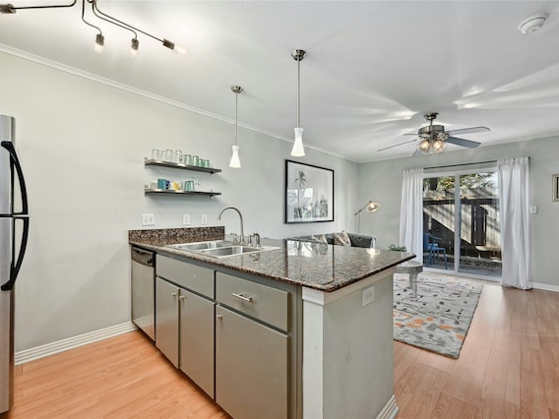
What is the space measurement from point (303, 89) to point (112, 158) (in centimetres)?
197

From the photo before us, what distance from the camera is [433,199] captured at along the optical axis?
5.33 meters

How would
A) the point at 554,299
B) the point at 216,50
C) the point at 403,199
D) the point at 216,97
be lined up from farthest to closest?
the point at 403,199, the point at 554,299, the point at 216,97, the point at 216,50

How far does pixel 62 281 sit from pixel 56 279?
5cm

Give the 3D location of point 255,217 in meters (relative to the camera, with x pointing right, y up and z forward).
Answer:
(-0.34, -0.12, 3.84)

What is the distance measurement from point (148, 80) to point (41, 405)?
2.60m

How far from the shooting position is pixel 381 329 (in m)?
1.47

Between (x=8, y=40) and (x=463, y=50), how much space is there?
3.37m

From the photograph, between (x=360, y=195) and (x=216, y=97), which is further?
(x=360, y=195)

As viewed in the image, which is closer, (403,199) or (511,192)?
(511,192)

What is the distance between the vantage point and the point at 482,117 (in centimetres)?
324

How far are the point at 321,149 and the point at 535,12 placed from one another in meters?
3.62

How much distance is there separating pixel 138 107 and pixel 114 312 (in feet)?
6.71

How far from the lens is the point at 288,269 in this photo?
1.33m

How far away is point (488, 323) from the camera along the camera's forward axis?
9.26 ft

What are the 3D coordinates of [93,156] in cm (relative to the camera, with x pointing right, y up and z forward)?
(-170, 48, 246)

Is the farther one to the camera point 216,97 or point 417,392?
point 216,97

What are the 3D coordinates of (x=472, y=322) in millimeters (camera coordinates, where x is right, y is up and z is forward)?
(2162, -1256, 2851)

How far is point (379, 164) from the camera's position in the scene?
19.5ft

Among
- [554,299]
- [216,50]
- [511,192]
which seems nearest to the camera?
[216,50]

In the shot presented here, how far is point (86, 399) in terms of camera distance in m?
1.73

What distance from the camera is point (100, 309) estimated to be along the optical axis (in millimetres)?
2503

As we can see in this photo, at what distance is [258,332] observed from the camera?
50.2 inches
